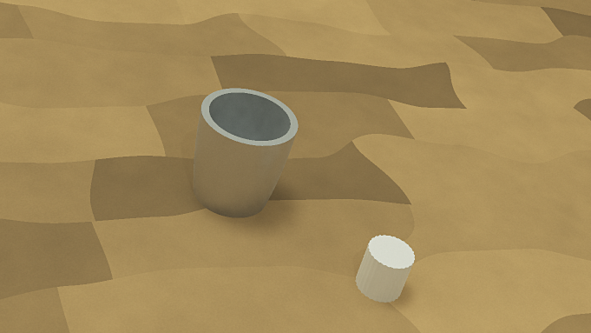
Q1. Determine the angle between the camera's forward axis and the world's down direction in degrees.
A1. 55

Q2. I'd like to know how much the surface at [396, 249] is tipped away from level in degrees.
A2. 0

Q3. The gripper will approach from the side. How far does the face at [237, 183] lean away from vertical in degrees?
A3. 6

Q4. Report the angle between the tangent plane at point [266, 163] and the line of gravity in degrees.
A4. 3

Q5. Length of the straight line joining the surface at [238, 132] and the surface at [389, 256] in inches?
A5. 4.1

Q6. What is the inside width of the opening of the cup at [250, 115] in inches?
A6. 1.6

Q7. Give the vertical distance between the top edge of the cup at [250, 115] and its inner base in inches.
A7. 1.6

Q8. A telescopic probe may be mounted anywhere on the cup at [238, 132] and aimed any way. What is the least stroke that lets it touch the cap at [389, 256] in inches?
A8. 2.2

